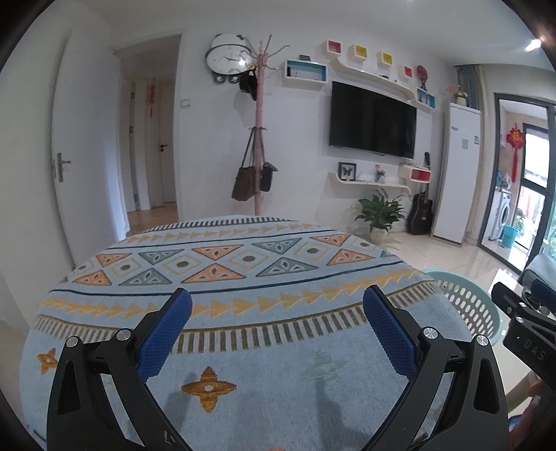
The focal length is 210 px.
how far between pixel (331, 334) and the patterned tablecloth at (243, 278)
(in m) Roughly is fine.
0.13 m

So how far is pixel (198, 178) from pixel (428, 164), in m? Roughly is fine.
2.53 m

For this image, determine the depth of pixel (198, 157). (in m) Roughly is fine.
1.63 m

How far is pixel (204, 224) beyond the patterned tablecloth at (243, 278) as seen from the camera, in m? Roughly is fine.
0.14 m

